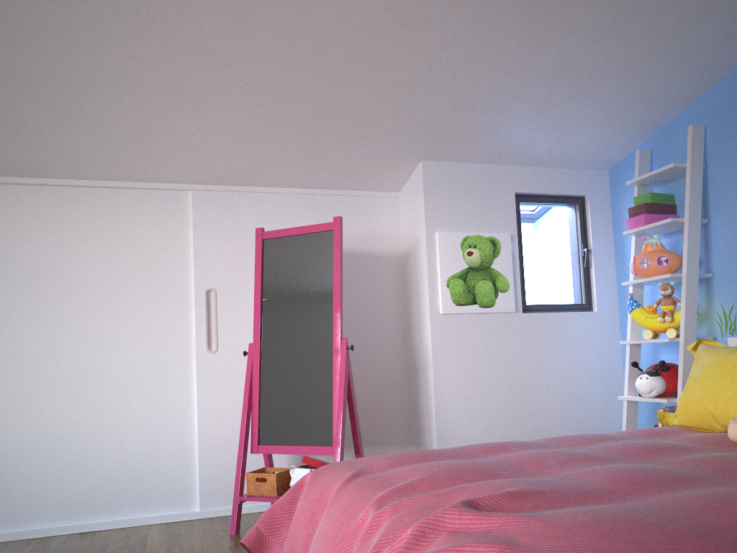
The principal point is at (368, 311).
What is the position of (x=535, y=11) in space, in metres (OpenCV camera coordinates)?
(0.65, -1.16, 2.47)

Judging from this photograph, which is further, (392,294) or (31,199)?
(392,294)

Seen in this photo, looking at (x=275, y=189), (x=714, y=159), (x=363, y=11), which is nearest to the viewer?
(x=363, y=11)

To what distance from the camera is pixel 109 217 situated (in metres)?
3.31

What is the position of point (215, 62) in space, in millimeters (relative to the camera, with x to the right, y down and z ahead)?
(-608, -990, 2533)

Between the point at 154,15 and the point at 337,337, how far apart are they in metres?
1.52

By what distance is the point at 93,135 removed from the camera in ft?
9.52

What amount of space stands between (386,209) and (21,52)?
78.8 inches

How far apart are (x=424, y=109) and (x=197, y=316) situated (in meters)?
1.57

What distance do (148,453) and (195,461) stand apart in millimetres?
238

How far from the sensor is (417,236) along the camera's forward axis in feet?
11.6

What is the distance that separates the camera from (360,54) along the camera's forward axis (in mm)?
2586

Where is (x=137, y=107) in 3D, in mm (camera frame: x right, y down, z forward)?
(-998, -880, 2750)

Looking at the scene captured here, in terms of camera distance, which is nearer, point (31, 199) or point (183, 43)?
point (183, 43)

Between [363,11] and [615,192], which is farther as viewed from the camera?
[615,192]

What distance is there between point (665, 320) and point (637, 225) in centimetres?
53

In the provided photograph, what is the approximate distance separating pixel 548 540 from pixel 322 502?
0.93 metres

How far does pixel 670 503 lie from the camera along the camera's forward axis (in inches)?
51.3

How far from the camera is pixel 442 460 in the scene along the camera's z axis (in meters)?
2.00

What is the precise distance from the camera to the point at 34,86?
2546mm

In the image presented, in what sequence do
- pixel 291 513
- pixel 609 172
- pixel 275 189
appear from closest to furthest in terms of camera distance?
pixel 291 513 < pixel 275 189 < pixel 609 172

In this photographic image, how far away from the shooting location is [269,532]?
207cm

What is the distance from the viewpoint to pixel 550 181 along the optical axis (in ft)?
12.1
